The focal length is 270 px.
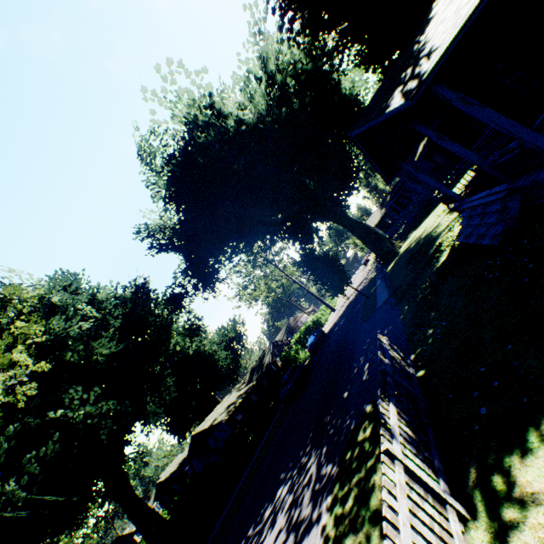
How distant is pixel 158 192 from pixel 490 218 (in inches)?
1194

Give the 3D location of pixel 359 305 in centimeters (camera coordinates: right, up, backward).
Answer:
(904, -349, -2823)

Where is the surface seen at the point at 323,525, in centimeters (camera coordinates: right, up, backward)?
(118, -581, -623)

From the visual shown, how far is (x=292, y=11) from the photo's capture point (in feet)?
55.7

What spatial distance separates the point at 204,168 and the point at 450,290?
1980 centimetres

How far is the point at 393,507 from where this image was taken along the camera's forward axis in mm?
3162

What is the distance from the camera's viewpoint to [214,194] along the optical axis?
74.6 ft

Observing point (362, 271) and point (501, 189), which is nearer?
point (501, 189)

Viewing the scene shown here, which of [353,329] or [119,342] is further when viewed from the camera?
[119,342]

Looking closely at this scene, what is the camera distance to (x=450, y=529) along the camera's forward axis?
3383mm

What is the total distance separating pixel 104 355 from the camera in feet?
77.9

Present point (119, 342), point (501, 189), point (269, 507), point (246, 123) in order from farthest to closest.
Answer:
point (119, 342)
point (246, 123)
point (269, 507)
point (501, 189)

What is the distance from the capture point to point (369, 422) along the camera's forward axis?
7.76 meters

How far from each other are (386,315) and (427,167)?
28.6 metres

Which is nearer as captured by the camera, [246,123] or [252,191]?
[252,191]

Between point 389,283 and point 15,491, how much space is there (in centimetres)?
2647

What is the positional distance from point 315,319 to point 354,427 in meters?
44.7

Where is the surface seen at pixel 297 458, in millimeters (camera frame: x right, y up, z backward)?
(1057, -7867, -11469)

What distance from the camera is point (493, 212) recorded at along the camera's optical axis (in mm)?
9344

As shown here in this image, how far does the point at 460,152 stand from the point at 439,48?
333 cm

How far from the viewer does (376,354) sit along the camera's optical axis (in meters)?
11.7

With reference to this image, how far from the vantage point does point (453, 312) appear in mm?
8219

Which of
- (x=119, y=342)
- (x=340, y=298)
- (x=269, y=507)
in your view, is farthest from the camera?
(x=340, y=298)
